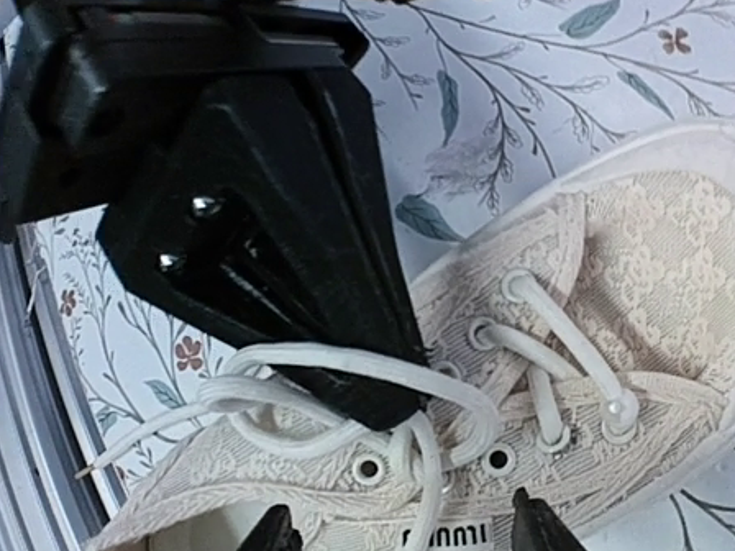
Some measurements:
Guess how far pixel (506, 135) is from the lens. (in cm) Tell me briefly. Close to 20.2 cm.
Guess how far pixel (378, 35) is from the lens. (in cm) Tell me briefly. Close to 23.6 cm.
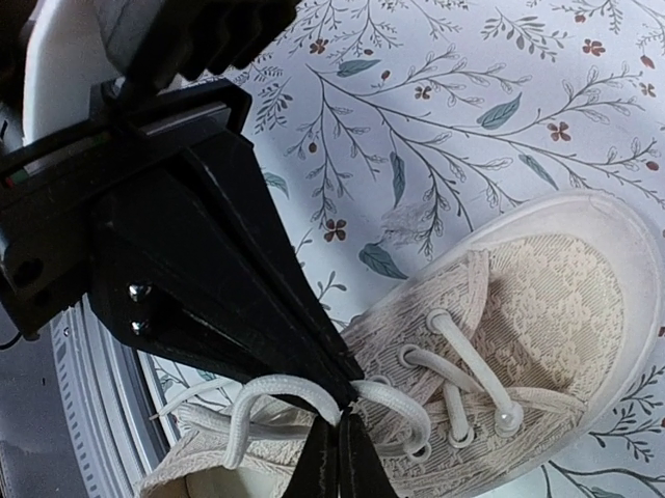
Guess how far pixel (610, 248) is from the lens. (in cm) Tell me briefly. Close to 9.4 cm.
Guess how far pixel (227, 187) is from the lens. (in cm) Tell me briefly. Close to 8.5 cm.
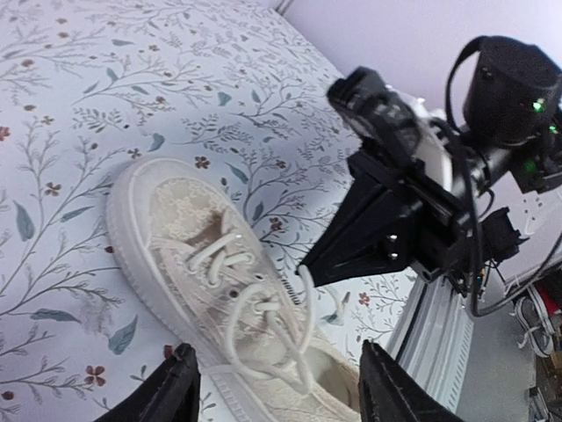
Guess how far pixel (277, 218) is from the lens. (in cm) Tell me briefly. Close to 30.6 cm.
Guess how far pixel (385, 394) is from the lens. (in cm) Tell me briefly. Close to 6.4 cm.
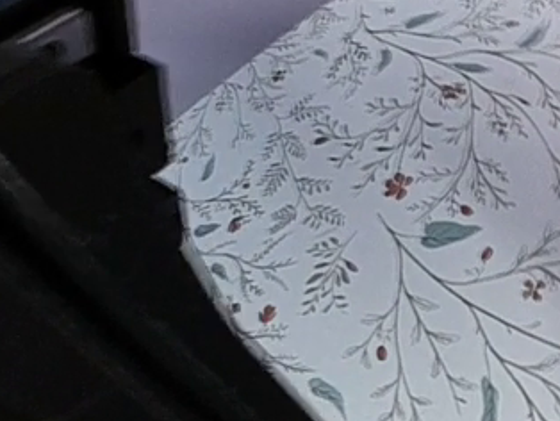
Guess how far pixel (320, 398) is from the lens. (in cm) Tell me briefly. Close to 29.2 cm.
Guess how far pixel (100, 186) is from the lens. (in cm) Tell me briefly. Close to 7.5 cm.
